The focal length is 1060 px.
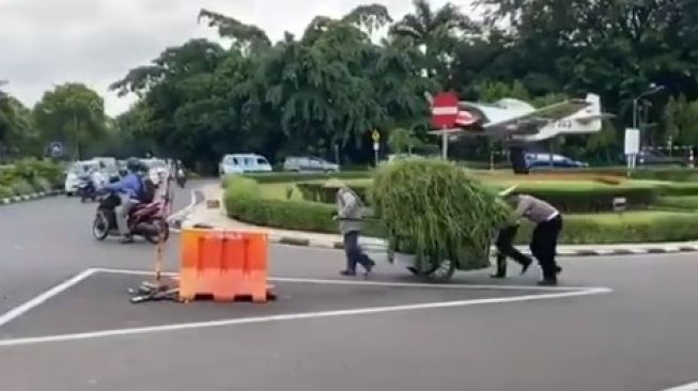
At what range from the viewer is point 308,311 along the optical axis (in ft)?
40.5

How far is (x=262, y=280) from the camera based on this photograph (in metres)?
13.3

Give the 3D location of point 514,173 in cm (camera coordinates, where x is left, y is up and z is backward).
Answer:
(-599, 79, -3825)

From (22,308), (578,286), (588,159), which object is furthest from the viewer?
(588,159)

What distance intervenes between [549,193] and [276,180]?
20.8m

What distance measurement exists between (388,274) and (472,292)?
7.93 ft

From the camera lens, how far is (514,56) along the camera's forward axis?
261 ft

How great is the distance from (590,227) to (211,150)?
54.5m

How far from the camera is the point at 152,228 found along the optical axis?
21.5 m

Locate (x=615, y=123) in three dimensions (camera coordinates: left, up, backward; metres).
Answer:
(-18.86, 5.11, -75.00)

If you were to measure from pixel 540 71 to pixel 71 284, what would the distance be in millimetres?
67227

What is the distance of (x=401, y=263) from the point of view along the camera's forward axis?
53.4 feet

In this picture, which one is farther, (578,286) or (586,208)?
(586,208)

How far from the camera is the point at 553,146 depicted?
6669 centimetres

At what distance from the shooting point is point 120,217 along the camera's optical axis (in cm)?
2238

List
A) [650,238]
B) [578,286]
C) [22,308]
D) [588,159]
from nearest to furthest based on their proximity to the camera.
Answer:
[22,308], [578,286], [650,238], [588,159]

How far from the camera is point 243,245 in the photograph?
1346 cm

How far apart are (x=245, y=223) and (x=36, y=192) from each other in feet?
70.8

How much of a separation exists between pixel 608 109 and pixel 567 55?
507cm

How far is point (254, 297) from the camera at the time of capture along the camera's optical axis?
13.2m

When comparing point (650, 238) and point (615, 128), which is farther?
point (615, 128)

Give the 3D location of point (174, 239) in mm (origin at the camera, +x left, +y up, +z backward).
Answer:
(3815, -971, -23172)

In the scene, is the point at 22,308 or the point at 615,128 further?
the point at 615,128
